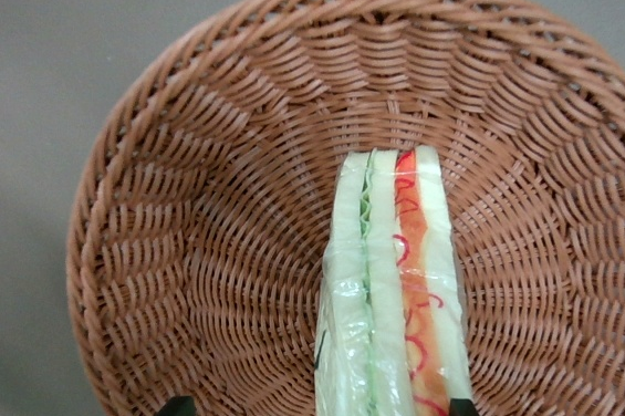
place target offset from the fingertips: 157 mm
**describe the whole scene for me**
The camera is looking down into a round brown woven basket on a plain grey surface. A plastic-wrapped sandwich with green and red-orange fillings lies inside it, running off the bottom of the frame. Small dark tips show at the bottom edge, probably the gripper's fingers.

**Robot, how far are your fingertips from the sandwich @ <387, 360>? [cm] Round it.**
about 3 cm

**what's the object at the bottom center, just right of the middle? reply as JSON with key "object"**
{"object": "wrapped sandwich"}

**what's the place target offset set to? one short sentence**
The place target offset is 157 mm.

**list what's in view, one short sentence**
A woven basket, a wrapped sandwich, a grey surface and two dark tips at the bottom edge.

